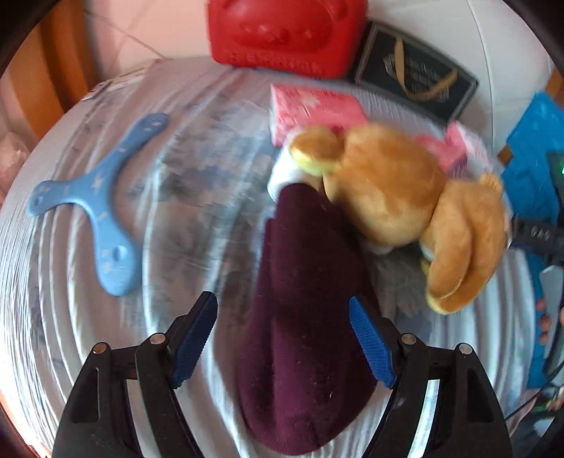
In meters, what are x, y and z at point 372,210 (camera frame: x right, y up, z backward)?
(0.063, 0.018, -0.139)

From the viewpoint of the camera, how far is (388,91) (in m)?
0.348

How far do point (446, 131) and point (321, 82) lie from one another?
29.9 centimetres

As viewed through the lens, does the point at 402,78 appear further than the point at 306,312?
Yes

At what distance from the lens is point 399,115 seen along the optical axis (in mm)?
331

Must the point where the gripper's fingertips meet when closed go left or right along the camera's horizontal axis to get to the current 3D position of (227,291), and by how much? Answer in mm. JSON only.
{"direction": "left", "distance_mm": 42}

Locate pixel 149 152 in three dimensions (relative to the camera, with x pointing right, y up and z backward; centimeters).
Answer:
(-16.1, 10.3, -21.5)

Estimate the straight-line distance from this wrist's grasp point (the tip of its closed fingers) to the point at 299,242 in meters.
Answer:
0.034

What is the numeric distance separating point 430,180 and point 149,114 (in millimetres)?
351

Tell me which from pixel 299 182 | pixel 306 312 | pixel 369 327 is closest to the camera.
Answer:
pixel 369 327

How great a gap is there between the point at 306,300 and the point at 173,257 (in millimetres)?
117

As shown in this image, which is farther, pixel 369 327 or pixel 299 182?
pixel 299 182

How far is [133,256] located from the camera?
15.3cm

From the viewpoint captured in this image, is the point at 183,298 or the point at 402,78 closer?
the point at 183,298

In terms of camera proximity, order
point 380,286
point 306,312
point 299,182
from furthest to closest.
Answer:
point 380,286 → point 299,182 → point 306,312

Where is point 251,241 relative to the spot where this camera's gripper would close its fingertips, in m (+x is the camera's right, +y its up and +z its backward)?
(-0.025, 0.031, -0.053)

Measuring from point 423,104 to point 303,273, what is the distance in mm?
490

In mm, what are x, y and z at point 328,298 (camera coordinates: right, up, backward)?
(26, -35, -117)

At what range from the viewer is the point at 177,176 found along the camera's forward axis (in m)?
0.198

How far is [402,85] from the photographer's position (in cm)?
32.0

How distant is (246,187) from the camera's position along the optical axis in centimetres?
20.7

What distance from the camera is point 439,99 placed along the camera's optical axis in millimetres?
305

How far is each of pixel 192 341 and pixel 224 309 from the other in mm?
84

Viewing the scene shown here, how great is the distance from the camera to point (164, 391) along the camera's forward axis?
0.044 m

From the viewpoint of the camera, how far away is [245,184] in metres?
0.209

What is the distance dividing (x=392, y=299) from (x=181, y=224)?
0.202 m

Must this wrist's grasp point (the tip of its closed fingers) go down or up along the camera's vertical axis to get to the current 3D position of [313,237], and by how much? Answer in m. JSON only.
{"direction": "up", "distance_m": 0.034}
